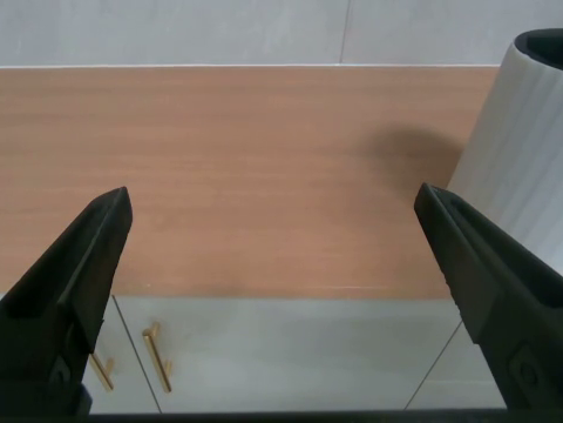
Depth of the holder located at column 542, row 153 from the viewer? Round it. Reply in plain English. 0.31 meters, roughly.
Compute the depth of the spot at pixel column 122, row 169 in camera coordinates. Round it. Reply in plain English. About 0.48 meters from the camera.
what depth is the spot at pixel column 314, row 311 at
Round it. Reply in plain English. Depth: 0.39 meters.
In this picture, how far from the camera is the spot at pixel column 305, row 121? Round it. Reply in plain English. Maybe 0.60 meters.
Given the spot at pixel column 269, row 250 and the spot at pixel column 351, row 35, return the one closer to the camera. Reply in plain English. The spot at pixel column 269, row 250 is closer to the camera.
